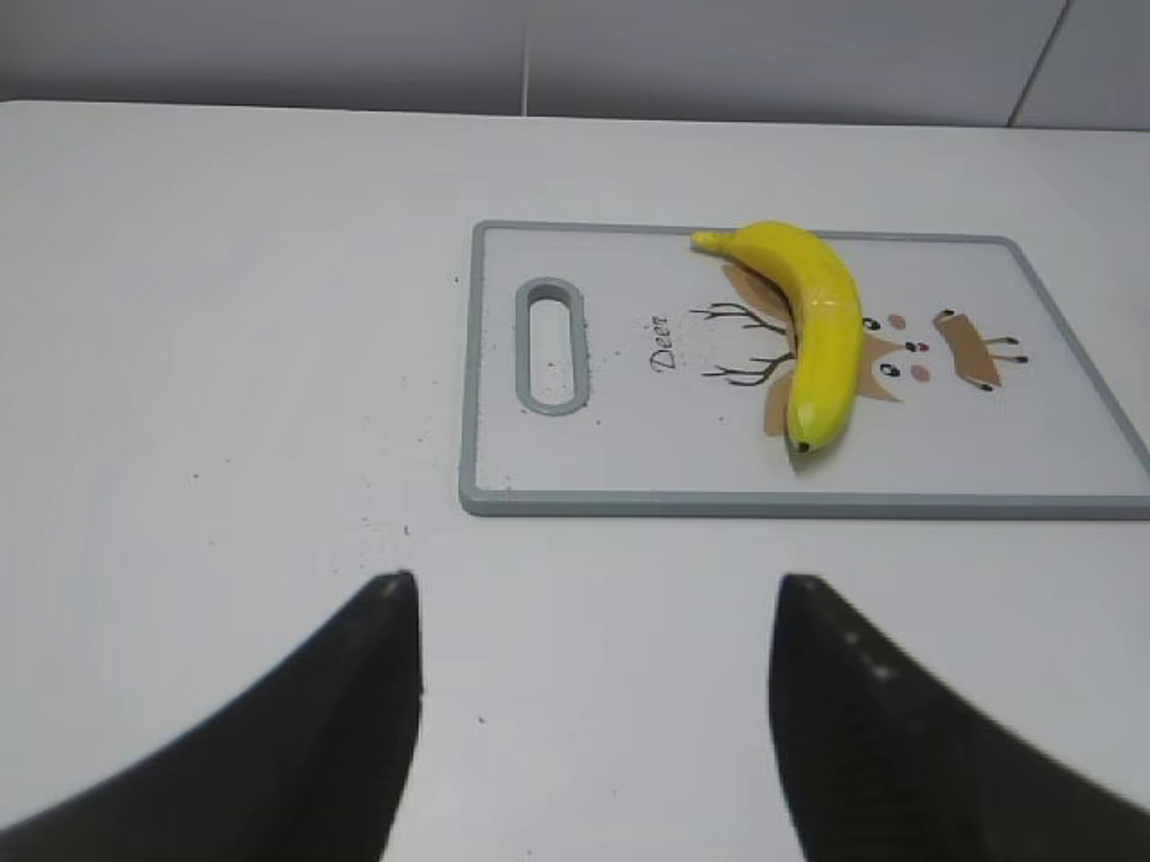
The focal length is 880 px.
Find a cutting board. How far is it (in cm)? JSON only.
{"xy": [633, 358], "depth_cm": 49.0}
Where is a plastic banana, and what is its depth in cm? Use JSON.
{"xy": [784, 252], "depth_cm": 51.6}
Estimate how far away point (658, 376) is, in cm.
48.2
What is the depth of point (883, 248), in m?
0.574
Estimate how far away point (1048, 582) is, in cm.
42.0
